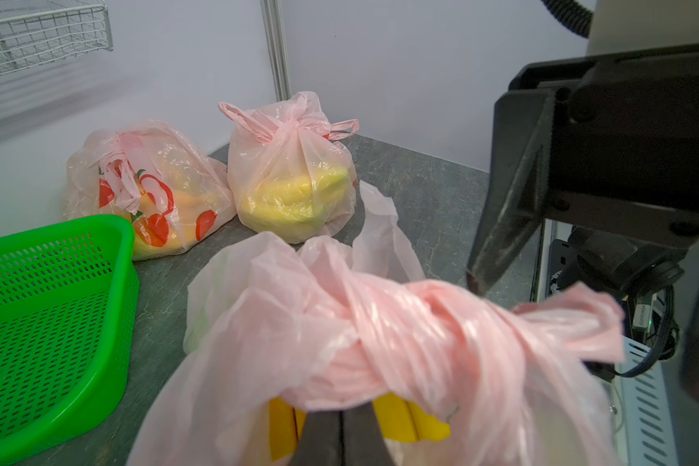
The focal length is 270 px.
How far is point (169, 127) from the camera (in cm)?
43.7
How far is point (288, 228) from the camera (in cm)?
41.2
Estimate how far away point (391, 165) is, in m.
0.618
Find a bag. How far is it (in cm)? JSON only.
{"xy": [290, 169], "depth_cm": 41.5}
